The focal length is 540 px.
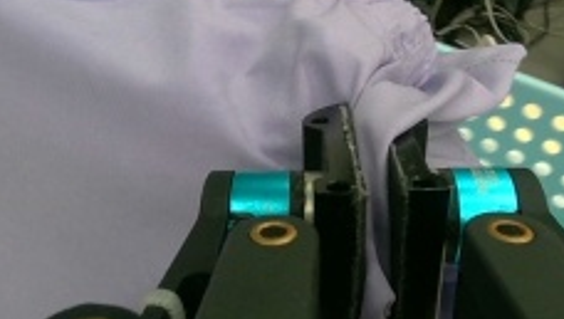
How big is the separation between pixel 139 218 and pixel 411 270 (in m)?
0.067

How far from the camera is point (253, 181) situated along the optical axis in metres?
0.093

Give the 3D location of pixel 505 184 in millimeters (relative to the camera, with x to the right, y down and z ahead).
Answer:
(37, 4, 87)

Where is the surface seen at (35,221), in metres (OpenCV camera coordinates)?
(-0.061, 0.016, 0.137)

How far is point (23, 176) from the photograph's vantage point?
14.2 centimetres

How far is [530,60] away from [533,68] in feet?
0.106

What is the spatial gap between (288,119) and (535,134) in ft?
0.641

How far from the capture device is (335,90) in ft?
0.374

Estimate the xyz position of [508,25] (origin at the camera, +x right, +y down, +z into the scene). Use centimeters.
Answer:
(62.1, -36.5, 144.7)

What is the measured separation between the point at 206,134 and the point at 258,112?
0.013m

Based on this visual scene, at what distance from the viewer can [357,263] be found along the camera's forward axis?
0.086 meters

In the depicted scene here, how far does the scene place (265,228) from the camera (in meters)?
0.075

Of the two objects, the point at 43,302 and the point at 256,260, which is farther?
the point at 43,302

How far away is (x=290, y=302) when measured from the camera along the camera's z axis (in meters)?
0.060

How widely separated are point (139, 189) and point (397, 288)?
6.6 centimetres

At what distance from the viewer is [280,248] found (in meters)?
0.070

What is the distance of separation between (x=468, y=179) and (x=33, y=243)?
0.348ft

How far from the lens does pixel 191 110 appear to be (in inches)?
4.85

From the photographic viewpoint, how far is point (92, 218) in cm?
13.1
